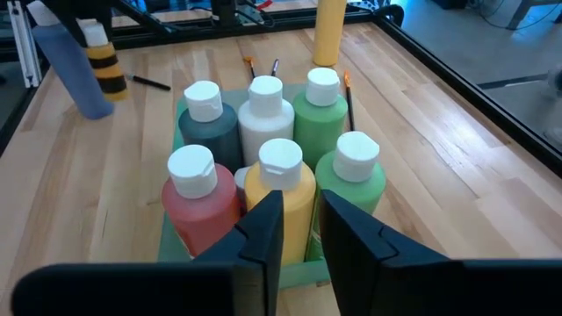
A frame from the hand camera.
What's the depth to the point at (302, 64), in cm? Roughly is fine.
57 cm, roughly.
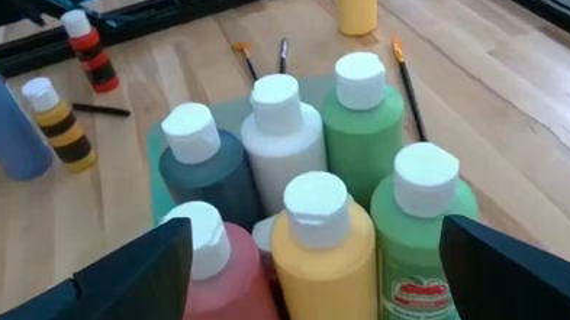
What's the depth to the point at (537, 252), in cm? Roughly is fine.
9 cm, roughly.
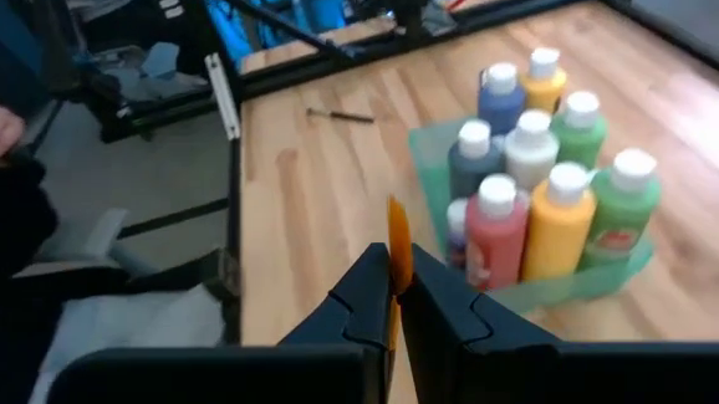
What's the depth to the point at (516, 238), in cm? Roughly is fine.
33 cm, roughly.
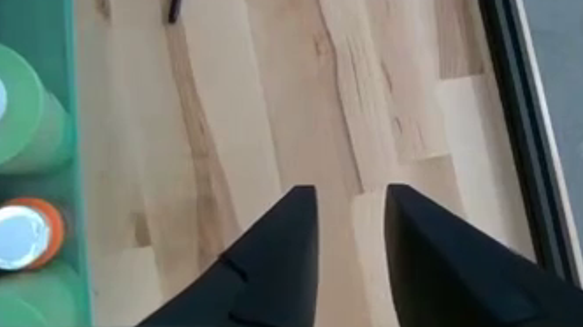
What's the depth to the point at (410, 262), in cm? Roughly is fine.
9 cm, roughly.
